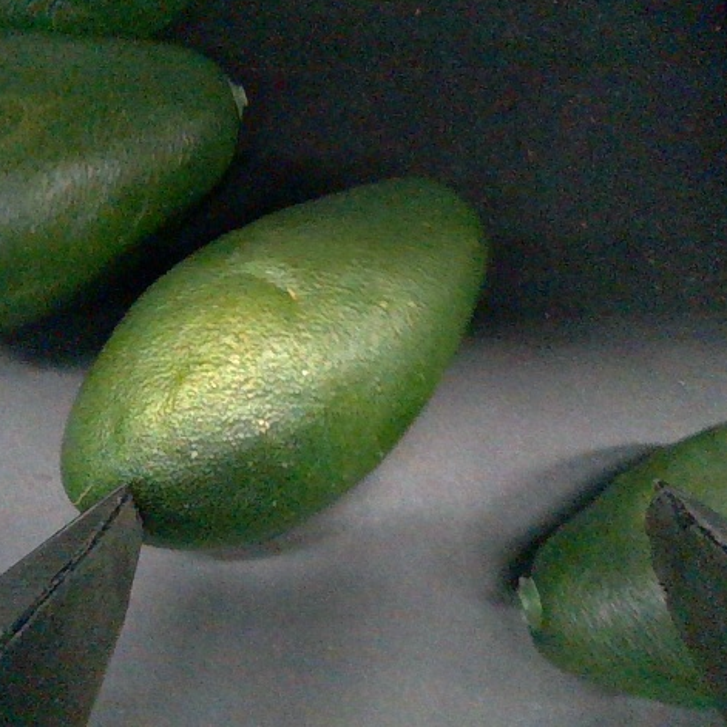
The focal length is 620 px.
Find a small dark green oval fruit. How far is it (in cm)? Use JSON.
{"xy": [273, 365], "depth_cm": 9.8}
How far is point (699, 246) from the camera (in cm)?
16.2
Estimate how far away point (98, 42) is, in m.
0.123
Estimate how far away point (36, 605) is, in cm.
7.0
